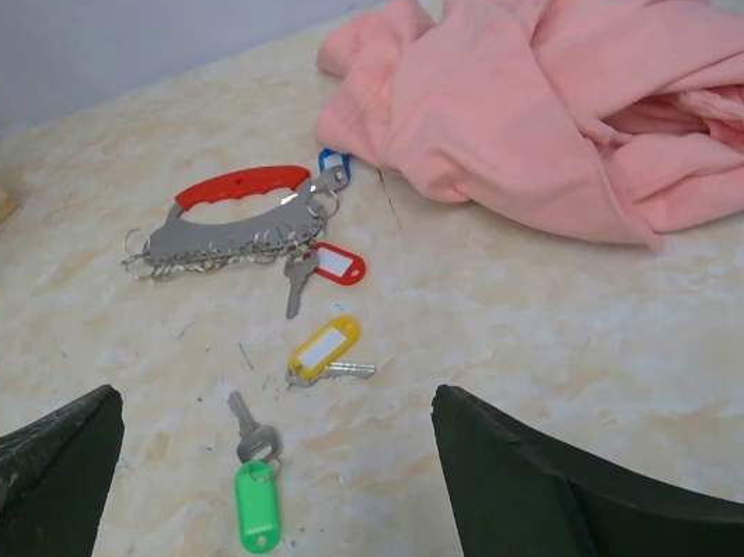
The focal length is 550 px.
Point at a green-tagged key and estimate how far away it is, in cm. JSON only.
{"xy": [254, 483], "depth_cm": 29.3}
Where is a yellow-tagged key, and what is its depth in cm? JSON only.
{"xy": [341, 333], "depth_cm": 32.7}
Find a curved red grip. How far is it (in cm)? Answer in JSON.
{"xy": [237, 185], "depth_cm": 43.6}
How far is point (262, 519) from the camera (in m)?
0.28
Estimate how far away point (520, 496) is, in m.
0.10
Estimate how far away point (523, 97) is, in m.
0.31
